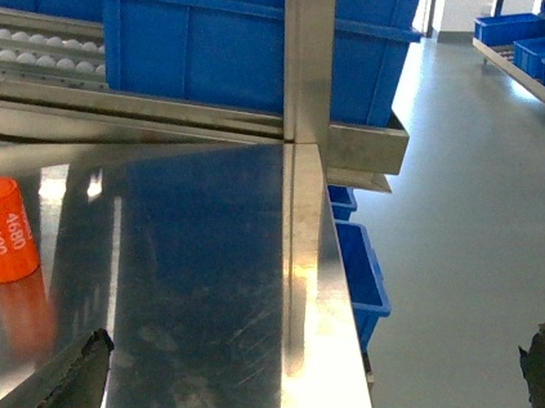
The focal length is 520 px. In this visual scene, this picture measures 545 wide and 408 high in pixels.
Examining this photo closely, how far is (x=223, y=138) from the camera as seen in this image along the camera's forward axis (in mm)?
780

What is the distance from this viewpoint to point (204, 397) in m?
0.345

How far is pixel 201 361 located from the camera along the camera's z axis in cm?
37.5

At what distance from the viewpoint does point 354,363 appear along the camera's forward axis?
374 mm

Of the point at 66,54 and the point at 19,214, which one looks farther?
the point at 66,54

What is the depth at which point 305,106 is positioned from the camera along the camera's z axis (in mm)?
732

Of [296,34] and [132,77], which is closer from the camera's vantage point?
[296,34]

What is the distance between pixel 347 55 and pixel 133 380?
0.587 m

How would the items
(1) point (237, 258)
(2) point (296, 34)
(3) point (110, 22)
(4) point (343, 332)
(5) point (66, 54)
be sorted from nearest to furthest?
1. (4) point (343, 332)
2. (1) point (237, 258)
3. (2) point (296, 34)
4. (3) point (110, 22)
5. (5) point (66, 54)

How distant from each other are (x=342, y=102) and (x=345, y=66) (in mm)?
56

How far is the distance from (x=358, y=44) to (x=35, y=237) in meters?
0.522

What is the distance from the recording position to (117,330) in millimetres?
404

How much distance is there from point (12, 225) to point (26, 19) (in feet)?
2.989

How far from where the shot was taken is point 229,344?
39.2cm

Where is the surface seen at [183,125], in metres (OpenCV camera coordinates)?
(-0.136, -0.119, 0.796)

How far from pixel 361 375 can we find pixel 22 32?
3.574 ft

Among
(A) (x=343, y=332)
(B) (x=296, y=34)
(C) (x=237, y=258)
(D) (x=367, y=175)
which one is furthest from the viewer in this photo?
(D) (x=367, y=175)

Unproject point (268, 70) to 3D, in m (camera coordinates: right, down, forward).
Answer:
(-0.006, -0.205, 0.803)

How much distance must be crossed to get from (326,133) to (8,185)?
44.2 centimetres

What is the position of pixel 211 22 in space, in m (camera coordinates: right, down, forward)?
(-0.089, -0.267, 0.773)

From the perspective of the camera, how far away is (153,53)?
0.800 m

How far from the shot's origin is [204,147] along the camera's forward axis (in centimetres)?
74.7

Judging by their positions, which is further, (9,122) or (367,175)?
(367,175)
